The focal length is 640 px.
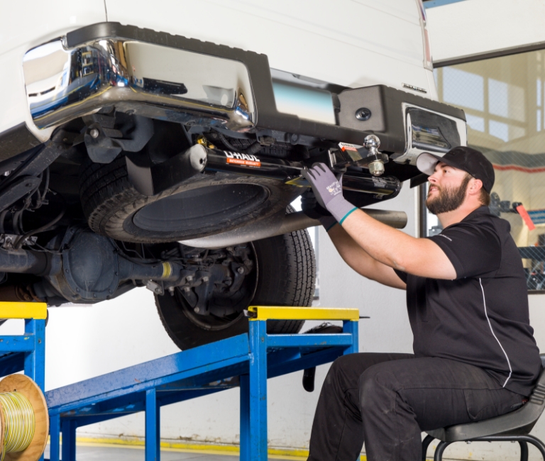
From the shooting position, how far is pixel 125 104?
151 cm

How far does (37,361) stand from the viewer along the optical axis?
6.47 ft

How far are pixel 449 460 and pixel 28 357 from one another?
10.5 feet

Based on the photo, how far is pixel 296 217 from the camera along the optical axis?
2611mm

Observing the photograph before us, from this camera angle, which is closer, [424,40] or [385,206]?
[424,40]

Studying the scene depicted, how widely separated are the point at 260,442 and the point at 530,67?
3.51 meters

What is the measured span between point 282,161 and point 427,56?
725 millimetres

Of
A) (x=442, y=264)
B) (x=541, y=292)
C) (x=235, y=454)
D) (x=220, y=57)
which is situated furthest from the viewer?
(x=235, y=454)

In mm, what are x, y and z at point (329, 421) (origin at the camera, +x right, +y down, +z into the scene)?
(202, 676, 2273)

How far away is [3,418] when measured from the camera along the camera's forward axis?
1.78 m

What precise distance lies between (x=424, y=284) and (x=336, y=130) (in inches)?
26.8

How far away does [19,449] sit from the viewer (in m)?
1.92

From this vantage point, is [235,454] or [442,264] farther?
[235,454]

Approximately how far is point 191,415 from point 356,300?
5.71ft

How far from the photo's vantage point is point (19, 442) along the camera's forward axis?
6.24 feet

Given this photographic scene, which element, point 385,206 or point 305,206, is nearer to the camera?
point 305,206

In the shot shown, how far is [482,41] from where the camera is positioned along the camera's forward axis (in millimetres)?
4641

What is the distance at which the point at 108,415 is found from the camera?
10.5ft

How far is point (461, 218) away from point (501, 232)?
0.18 metres

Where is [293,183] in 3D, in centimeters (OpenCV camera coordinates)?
(7, -16, 214)

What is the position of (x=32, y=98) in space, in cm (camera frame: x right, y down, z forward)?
(-58, -32, 155)

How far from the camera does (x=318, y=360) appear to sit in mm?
2752

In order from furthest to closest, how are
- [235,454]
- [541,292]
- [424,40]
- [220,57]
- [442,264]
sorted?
[235,454] → [541,292] → [424,40] → [442,264] → [220,57]
